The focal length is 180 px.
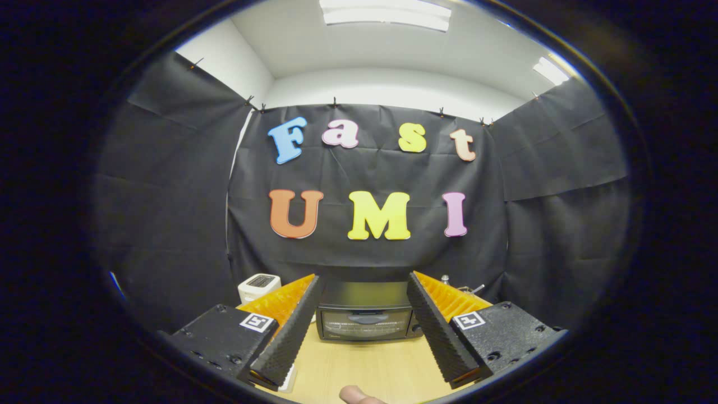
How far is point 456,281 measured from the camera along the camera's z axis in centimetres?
92.6

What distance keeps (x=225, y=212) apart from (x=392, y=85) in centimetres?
184.7

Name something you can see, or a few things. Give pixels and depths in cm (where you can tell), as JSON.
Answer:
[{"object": "wooden table", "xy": [364, 365]}, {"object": "dark toaster oven", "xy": [364, 317], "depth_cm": 41.1}, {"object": "small white appliance", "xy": [257, 286], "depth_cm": 52.3}]

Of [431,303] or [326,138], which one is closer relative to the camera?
[431,303]

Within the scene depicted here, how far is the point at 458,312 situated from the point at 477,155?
1472 millimetres

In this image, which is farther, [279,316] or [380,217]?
[380,217]

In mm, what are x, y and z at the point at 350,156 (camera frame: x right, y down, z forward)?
(-83, -350, 1093)

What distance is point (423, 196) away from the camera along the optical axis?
1.07 meters

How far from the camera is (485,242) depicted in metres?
0.98

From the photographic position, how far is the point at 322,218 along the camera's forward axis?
0.98 meters

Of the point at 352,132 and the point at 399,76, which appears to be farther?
the point at 399,76

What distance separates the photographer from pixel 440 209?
1.03 metres

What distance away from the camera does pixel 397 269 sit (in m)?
0.92

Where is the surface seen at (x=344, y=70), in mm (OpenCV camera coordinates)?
(-219, -1687, 1422)

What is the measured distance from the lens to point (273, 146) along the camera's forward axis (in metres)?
1.04

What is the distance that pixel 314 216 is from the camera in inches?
38.12

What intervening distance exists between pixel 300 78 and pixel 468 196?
2.07 m

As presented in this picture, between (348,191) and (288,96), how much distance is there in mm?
1253
